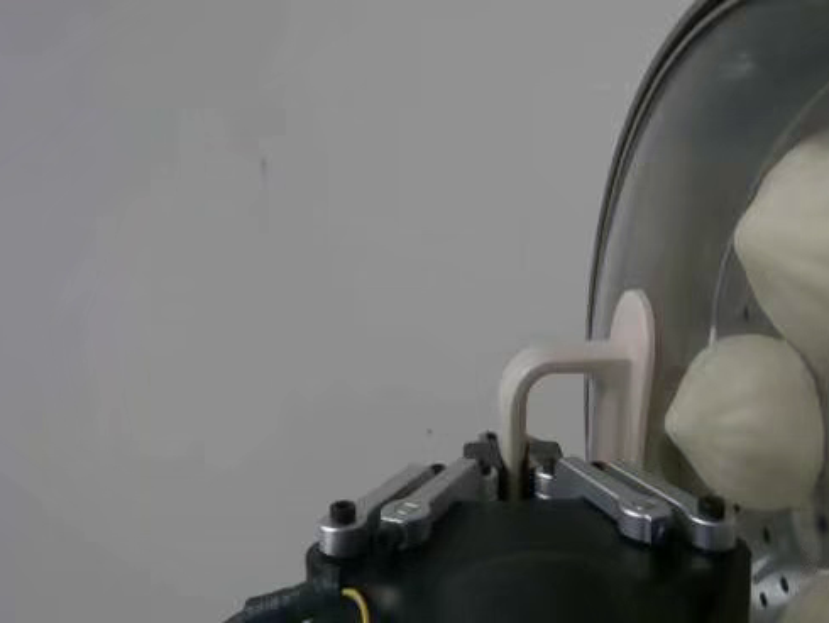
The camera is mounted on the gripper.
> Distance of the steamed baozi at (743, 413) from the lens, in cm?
Looks like 23.4 cm.
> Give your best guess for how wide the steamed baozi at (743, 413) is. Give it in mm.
About 65 mm.
